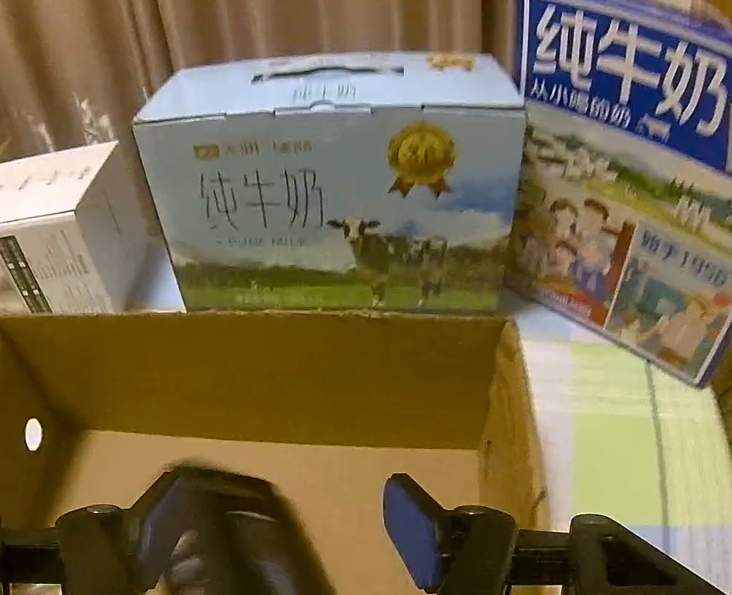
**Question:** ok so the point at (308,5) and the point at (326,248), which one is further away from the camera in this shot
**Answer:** the point at (308,5)

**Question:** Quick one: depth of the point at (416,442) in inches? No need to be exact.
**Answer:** 15 inches

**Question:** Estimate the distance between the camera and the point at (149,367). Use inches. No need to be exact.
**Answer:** 13 inches

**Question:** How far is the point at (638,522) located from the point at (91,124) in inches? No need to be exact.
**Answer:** 61 inches

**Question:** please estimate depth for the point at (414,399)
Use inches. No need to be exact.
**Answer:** 13 inches

